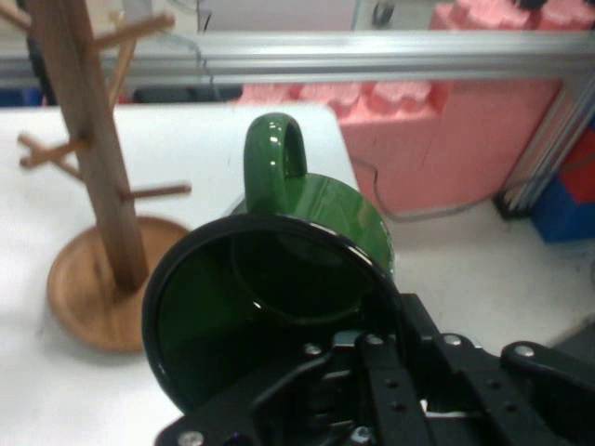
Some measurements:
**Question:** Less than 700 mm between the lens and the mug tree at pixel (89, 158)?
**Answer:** yes

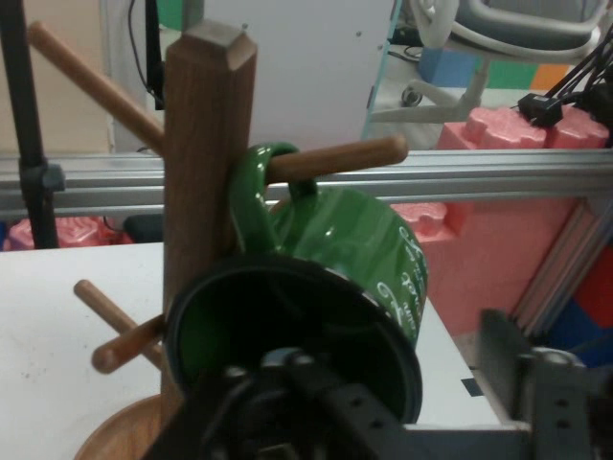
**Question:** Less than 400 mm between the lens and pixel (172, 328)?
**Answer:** yes

